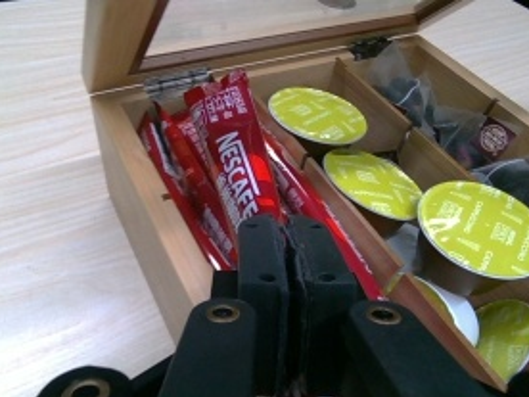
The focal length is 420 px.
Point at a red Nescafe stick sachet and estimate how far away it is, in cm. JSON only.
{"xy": [219, 100], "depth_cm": 15.8}
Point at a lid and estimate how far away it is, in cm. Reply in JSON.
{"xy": [480, 227], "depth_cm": 17.1}
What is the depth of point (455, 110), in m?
0.26
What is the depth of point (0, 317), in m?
0.21
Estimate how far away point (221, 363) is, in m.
0.06
